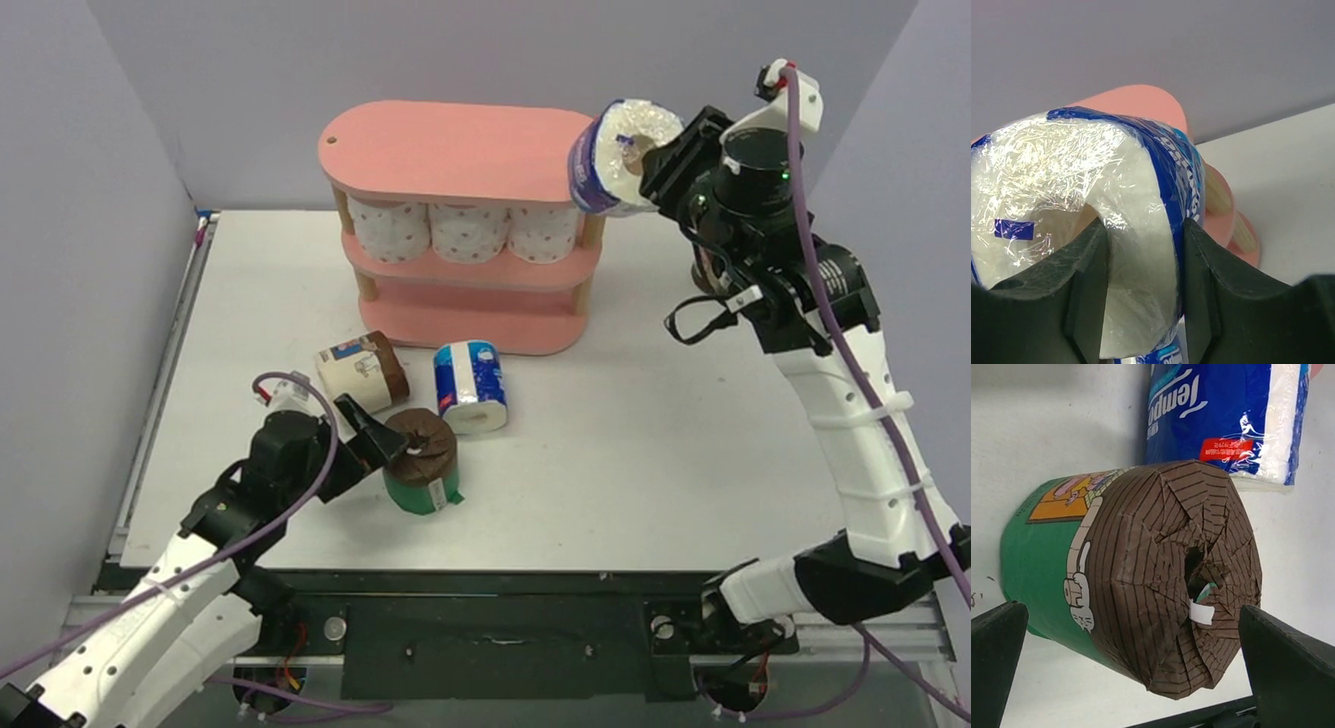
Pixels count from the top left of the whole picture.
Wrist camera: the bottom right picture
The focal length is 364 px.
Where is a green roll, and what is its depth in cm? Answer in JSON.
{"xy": [1142, 573], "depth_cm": 14.7}
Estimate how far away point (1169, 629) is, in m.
0.158
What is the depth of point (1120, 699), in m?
0.311
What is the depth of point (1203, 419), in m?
0.222
